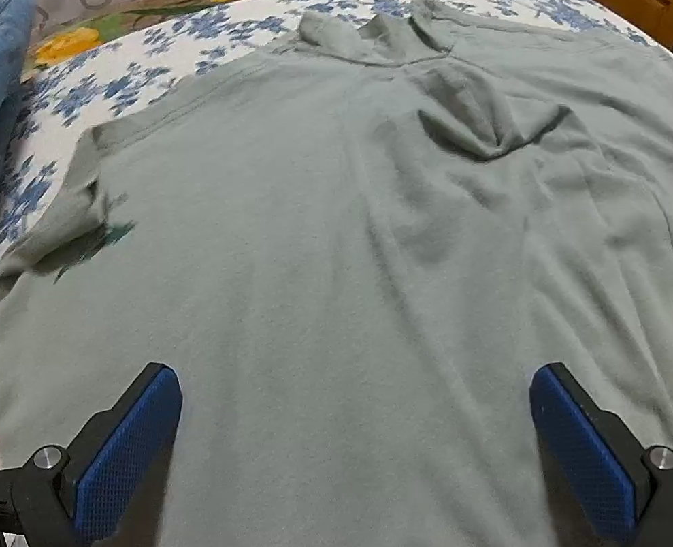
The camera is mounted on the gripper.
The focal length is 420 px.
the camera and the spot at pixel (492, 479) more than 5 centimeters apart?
yes
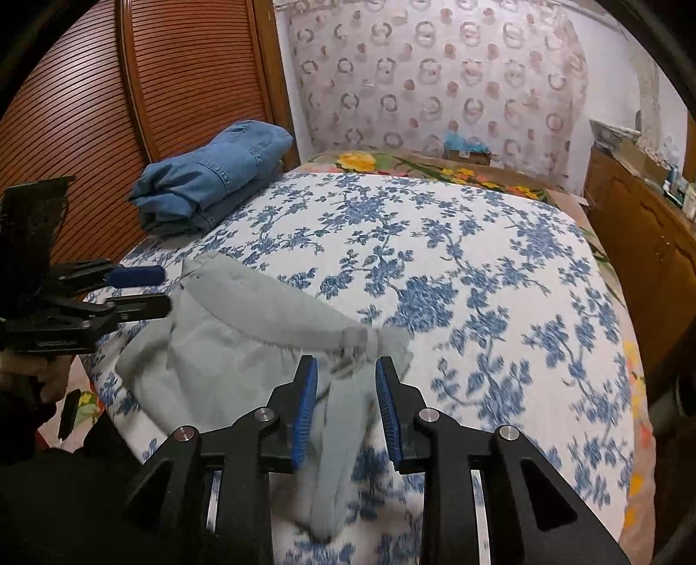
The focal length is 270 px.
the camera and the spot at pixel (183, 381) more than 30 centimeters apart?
no
